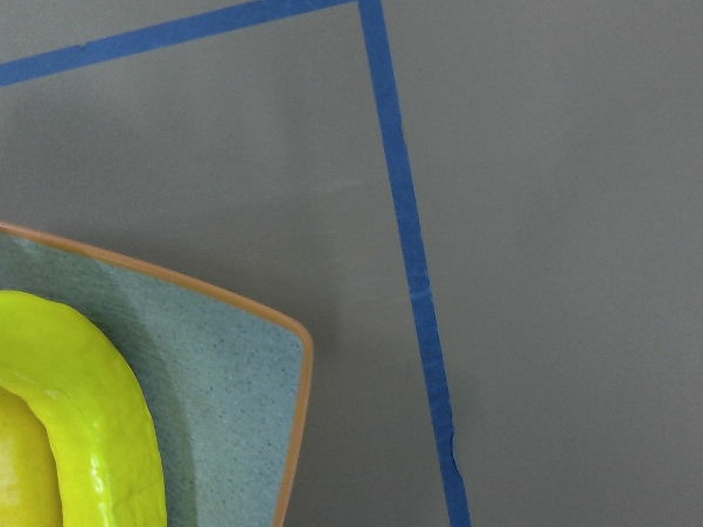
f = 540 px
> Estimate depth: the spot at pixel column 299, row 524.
27.4 cm
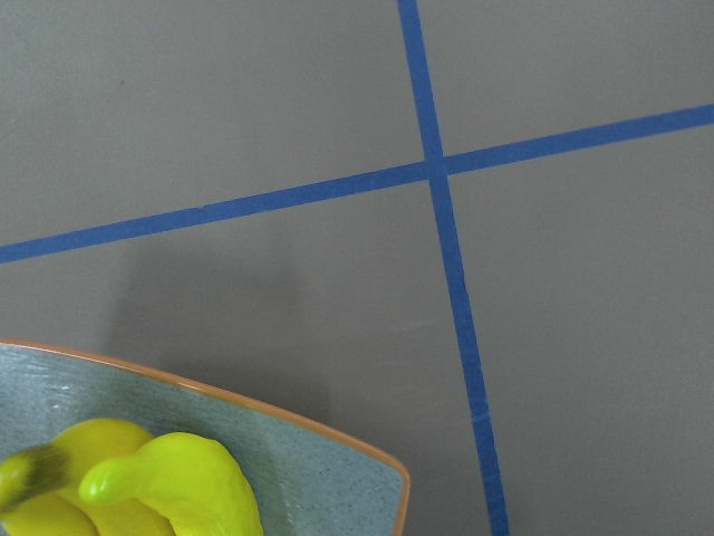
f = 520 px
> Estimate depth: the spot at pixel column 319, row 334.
29.2 cm
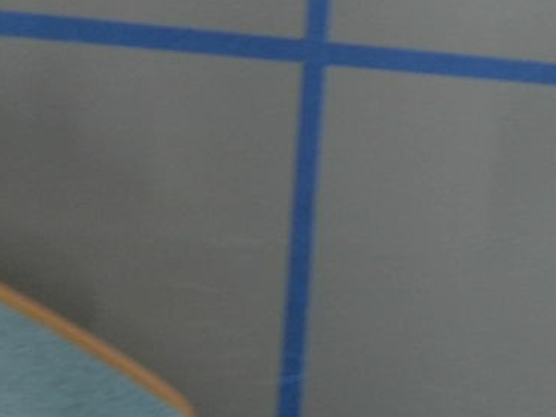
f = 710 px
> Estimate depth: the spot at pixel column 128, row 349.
29.6 cm
